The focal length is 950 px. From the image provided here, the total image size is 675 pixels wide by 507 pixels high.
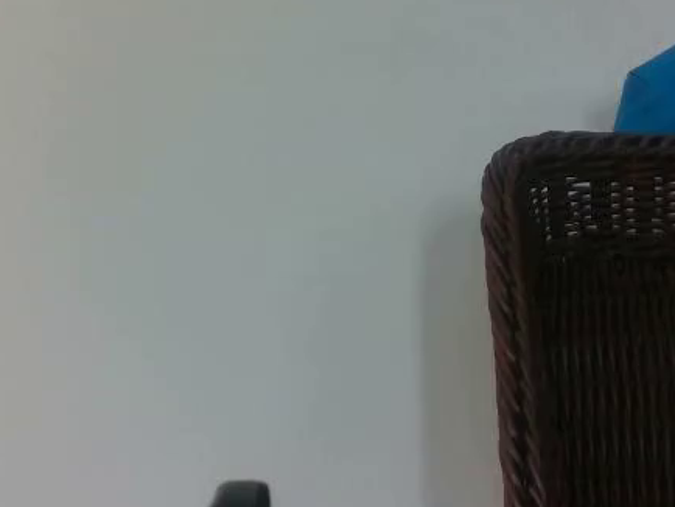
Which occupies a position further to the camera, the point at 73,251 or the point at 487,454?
the point at 73,251

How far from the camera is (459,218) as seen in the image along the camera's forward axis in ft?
1.808

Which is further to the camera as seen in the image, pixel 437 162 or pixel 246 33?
pixel 246 33

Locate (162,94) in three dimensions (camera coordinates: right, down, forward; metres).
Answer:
(-0.117, -0.106, 0.635)

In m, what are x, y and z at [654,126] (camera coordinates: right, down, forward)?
(0.179, -0.071, 0.554)

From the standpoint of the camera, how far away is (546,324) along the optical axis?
487mm

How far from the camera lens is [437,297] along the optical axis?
0.512 metres

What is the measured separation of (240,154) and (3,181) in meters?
0.146

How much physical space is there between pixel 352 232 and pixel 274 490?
16.7 cm

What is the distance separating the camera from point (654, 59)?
22.34 inches

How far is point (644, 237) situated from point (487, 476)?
6.36 inches

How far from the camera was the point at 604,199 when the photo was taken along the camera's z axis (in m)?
0.504

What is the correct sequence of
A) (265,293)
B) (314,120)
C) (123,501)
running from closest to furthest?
(123,501), (265,293), (314,120)

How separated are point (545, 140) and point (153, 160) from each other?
24.1 cm

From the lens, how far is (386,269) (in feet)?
1.726

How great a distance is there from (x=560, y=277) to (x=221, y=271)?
18.3 centimetres

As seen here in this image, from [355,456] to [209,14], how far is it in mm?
378

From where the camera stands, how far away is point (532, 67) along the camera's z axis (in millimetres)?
642

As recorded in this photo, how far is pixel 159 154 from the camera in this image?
59.5 centimetres

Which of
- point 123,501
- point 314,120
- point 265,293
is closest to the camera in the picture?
point 123,501

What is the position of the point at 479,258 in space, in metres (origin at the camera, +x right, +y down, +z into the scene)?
(0.078, 0.003, 0.530)

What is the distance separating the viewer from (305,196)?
0.566 metres
